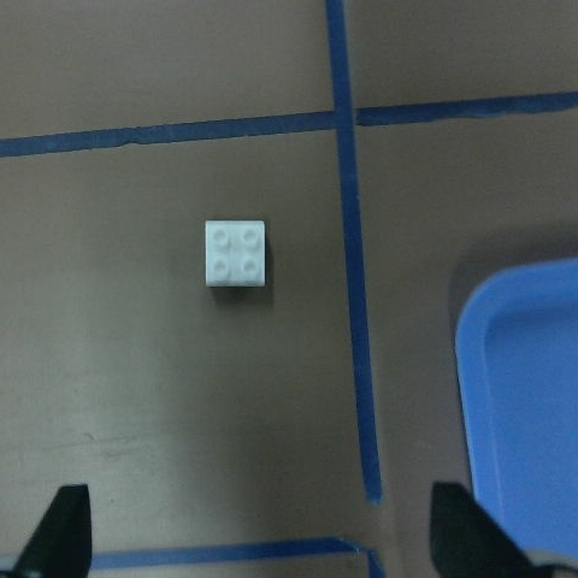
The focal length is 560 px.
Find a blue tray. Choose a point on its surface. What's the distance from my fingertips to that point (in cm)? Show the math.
Where the fingertips would meet: at (263, 491), depth ≈ 16.0 cm
Blue tray: at (531, 324), depth ≈ 31.3 cm
Forward = object depth − fingertip depth = 31.3 − 16.0 = 15.3 cm
Right of the fingertips ≈ 16.3 cm
Down from the fingertips ≈ -3.8 cm
Straight-line distance = √(forward² + right² + down²) = √(15.3² + 16.3² + (-3.8)²) = 22.7 cm
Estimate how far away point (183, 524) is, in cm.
32.8
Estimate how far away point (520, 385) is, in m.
0.32
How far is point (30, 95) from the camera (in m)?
0.33
